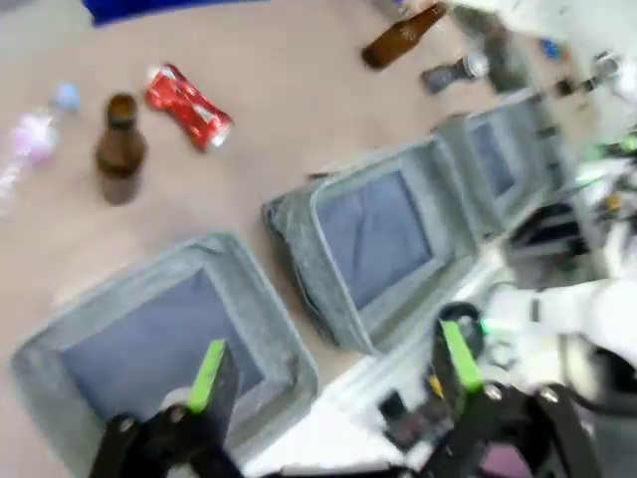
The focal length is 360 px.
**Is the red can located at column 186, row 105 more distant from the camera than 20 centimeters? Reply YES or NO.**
YES.

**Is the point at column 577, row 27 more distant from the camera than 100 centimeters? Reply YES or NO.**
YES.

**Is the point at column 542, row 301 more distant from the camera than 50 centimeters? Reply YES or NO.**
YES.

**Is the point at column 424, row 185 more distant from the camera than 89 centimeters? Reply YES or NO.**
NO.

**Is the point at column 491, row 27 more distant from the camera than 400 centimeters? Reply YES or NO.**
NO.

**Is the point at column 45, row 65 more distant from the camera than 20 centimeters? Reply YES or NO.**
YES.

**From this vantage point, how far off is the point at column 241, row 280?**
About 41.1 centimeters.

